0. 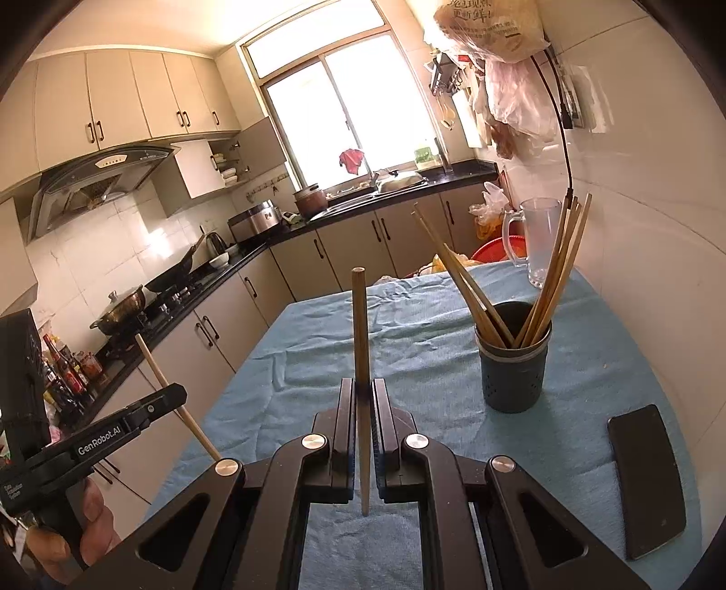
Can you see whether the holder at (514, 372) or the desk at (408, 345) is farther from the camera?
The desk
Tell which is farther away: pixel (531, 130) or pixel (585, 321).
Pixel (531, 130)
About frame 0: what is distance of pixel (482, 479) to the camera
Roughly 61 mm
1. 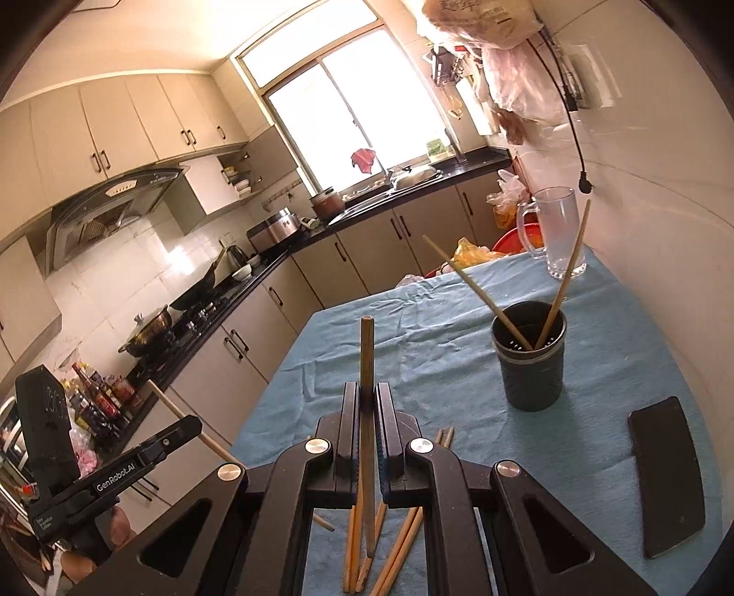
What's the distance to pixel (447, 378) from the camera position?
Roughly 372 mm
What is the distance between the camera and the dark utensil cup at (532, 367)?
Roughly 225 mm
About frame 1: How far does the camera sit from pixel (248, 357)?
Roughly 1266 mm
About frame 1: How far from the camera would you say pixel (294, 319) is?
Roughly 1653 mm
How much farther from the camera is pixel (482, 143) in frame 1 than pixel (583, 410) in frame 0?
1247 mm
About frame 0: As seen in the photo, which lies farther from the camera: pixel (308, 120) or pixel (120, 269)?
Pixel (308, 120)
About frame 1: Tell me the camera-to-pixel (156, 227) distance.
Roughly 1403 mm
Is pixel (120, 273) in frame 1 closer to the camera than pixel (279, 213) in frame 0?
Yes
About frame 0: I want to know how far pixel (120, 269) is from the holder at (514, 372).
Roughly 1776 mm
